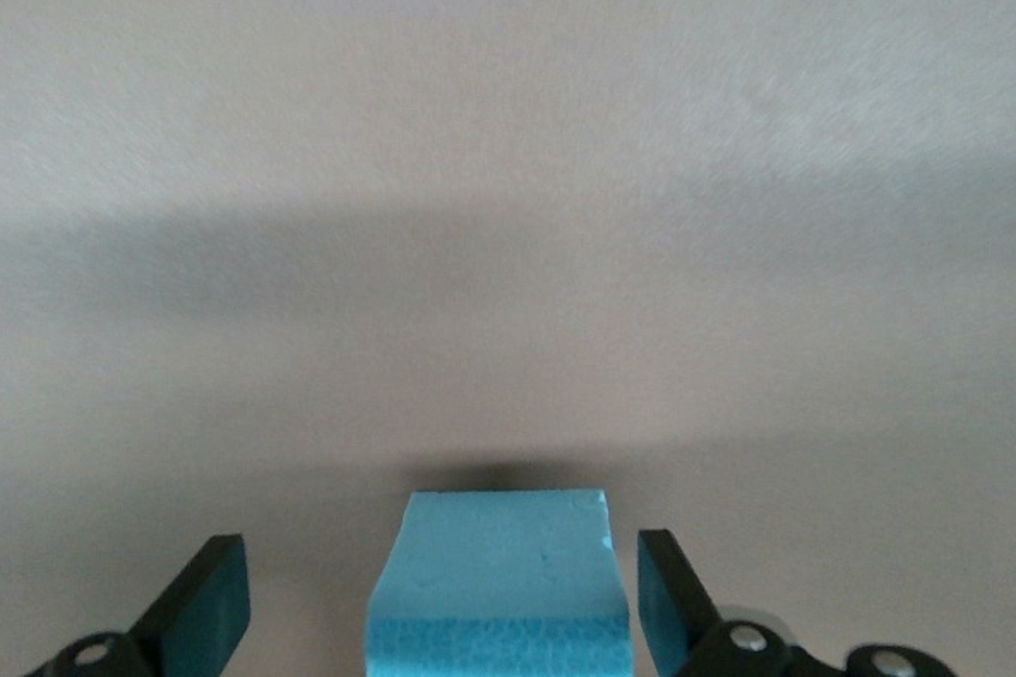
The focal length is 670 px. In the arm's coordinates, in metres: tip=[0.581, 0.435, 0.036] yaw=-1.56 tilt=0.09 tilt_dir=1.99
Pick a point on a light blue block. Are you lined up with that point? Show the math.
Light blue block: pixel (501, 595)
Spot straight below the gripper: (445, 540)
Gap right in the picture ≈ 0.016 m
Gap up in the picture ≈ 0.000 m
Picture right, in the arm's axes = (cos(yaw), sin(yaw)) = (cos(-1.56), sin(-1.56)) = (0.011, -1.000)
Picture up, in the arm's axes = (-sin(yaw), cos(yaw)) = (1.000, 0.011)
Move = gap right · picture right + gap up · picture up = 0.016 · (0.011, -1.000) + 0.000 · (1.000, 0.011) = (0.000, -0.016) m
Goal = tip + move = (0.581, 0.435) + (0.000, -0.016) = (0.581, 0.419) m
Length of the move = √(0.000² + (-0.016)²) = 0.016 m
Lined up (within 0.02 m)? 0.016 < 0.02, so yes
